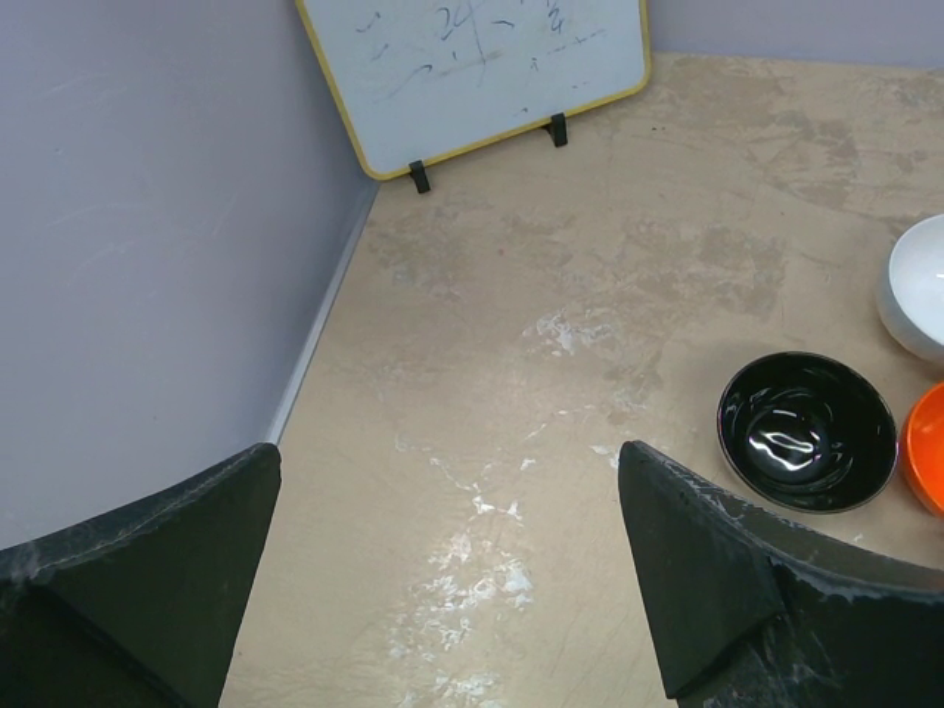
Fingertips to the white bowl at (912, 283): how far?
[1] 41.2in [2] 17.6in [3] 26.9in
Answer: [2] 17.6in
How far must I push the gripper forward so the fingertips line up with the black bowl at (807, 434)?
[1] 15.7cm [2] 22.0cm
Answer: [1] 15.7cm
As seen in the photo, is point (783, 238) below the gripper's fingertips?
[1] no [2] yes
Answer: [1] no
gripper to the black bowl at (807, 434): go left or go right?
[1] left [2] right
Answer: [2] right
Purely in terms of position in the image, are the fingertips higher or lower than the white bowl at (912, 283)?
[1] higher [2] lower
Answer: [2] lower
